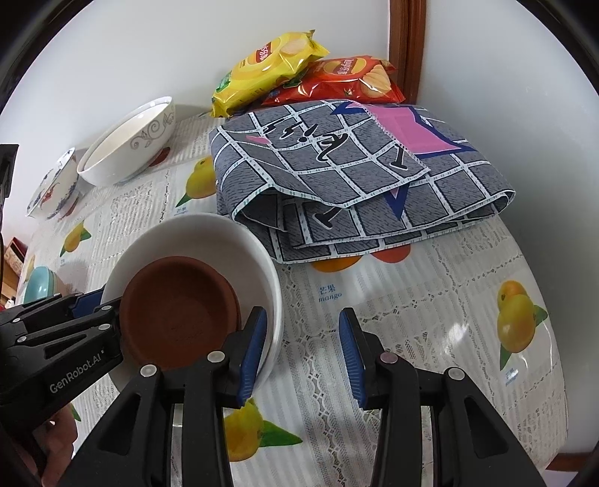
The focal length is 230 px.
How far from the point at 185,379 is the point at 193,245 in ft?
0.297

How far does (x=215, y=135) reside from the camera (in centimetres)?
19.2

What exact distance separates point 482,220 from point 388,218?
3.87 inches

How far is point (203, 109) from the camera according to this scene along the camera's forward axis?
0.352m

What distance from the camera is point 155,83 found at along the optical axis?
0.889ft

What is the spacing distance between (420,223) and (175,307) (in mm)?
180

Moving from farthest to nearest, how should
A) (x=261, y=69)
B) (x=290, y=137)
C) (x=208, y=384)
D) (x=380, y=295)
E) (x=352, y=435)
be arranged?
(x=261, y=69), (x=290, y=137), (x=380, y=295), (x=352, y=435), (x=208, y=384)

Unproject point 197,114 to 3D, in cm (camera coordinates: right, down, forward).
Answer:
(-21.0, -27.7, 35.5)

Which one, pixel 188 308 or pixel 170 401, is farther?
pixel 188 308

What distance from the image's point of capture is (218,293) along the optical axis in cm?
12.2

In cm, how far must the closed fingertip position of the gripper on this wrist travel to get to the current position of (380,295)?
6.0

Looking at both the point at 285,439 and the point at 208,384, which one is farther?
the point at 285,439

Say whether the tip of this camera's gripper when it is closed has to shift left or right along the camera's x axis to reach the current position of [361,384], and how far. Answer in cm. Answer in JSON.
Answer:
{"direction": "right", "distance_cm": 1.9}

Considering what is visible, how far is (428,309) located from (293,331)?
0.321 ft

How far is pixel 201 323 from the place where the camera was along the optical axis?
120mm

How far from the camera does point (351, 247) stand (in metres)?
0.167

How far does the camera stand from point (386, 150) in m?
0.187

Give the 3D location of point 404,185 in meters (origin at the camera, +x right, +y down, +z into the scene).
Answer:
(0.084, -0.059, 0.176)

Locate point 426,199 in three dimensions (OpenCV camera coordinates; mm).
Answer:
(101, -46, 167)

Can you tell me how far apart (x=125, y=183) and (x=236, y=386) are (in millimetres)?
352

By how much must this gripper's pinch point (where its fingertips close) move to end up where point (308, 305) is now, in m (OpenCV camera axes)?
(0.002, -0.002, 0.028)

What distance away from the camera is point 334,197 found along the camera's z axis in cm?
15.7

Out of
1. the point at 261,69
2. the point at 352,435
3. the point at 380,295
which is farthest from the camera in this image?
the point at 261,69

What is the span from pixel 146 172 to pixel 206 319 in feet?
0.904

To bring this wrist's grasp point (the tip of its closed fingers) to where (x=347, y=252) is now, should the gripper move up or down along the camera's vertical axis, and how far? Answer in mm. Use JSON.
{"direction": "up", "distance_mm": 39}

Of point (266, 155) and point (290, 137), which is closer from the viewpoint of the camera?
point (266, 155)

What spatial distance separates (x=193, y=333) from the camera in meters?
0.117
